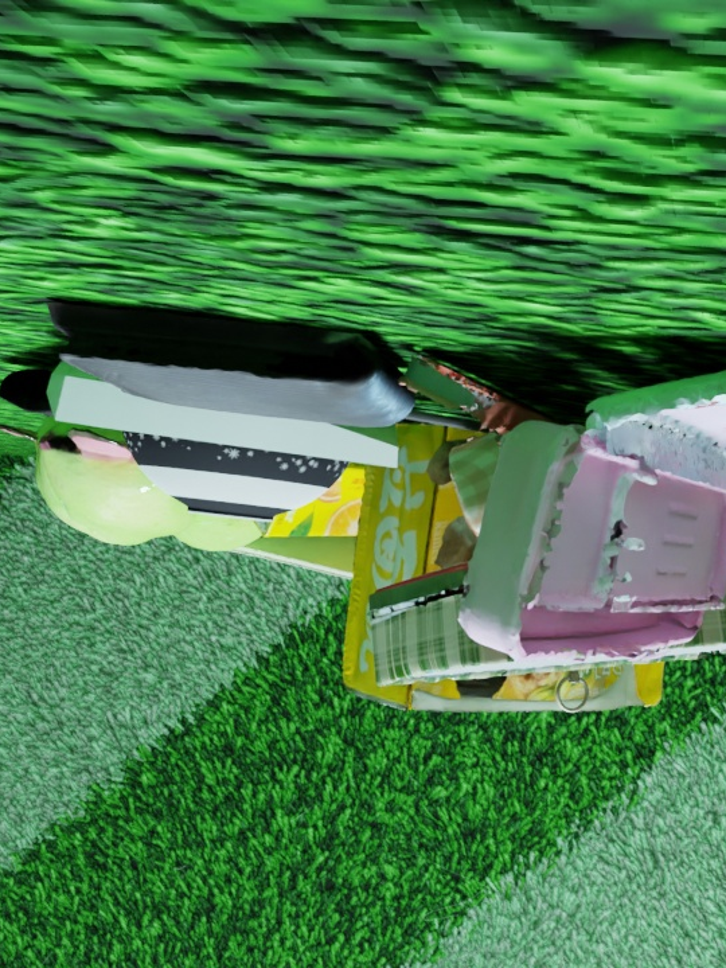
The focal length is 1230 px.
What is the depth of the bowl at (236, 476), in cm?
62.7
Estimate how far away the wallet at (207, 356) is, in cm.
44.5
